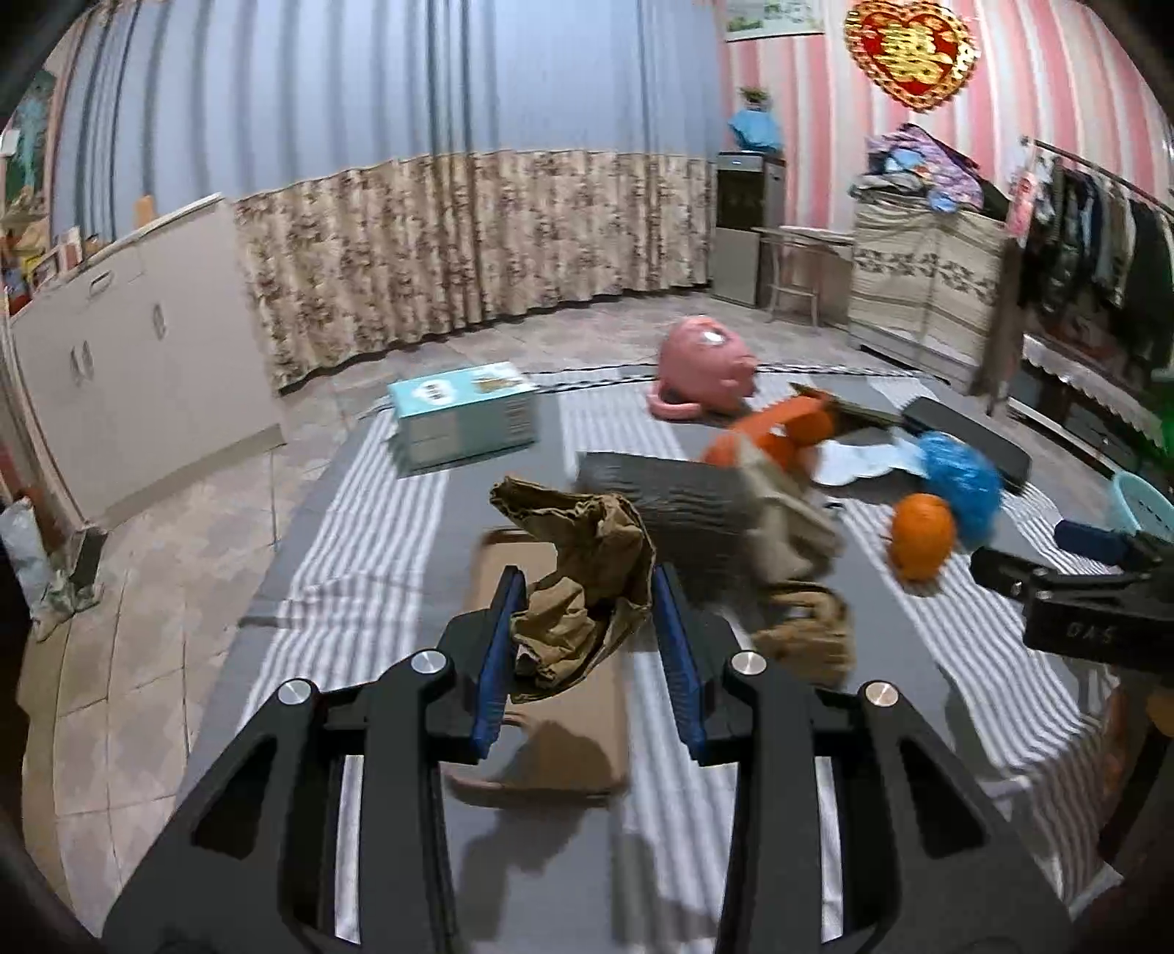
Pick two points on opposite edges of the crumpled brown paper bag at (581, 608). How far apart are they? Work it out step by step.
True size ≈ 5.2 cm
Opposite edges: (569, 492), (589, 673)
Size in the image = √((589 − 569)² + (673 − 492)²) = 182 px
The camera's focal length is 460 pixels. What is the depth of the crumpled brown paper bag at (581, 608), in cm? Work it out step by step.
Distance from the camera = focal length × true size / size in the image = 460 × 5.2 / 182 = 13.1 cm
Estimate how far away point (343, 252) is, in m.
1.66
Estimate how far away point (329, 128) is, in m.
1.31
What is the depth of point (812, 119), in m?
1.89
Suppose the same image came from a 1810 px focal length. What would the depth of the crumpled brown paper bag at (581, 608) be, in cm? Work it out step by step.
Distance from the camera = focal length × true size / size in the image = 1810 × 5.2 / 182 = 51.7 cm
